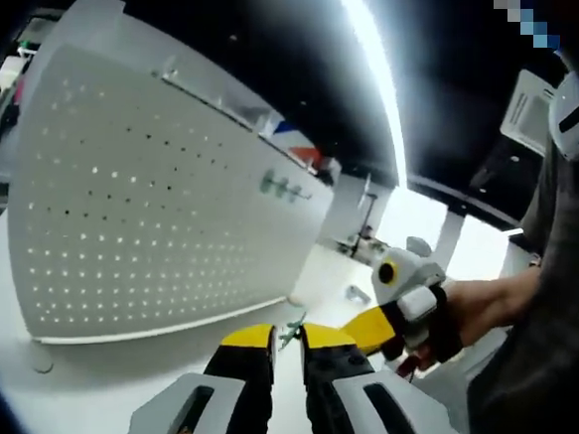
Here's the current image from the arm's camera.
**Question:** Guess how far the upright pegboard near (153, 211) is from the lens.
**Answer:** about 0.229 m

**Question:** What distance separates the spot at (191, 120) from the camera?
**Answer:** about 0.226 m

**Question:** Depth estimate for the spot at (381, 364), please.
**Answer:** about 0.415 m

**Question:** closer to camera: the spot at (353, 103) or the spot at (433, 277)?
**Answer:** the spot at (433, 277)

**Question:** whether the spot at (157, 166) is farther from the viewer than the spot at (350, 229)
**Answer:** no

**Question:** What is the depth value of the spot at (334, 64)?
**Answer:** about 2.155 m

